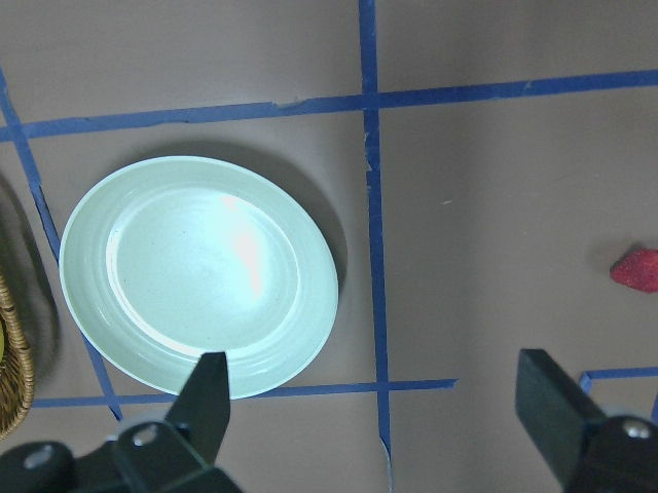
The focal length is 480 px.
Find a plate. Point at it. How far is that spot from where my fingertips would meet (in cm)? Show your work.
Where the fingertips would meet: at (371, 362), depth ≈ 15.9 cm
Plate: at (190, 259), depth ≈ 35.2 cm
Forward = object depth − fingertip depth = 35.2 − 15.9 = 19.3 cm
Right of the fingertips ≈ -11.8 cm
Down from the fingertips ≈ -2.9 cm
Total distance = √(forward² + right² + down²) = √(19.3² + (-11.8)² + (-2.9)²) = 22.8 cm
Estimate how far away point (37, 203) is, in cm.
34.2
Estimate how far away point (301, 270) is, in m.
0.35
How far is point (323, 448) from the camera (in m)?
0.44
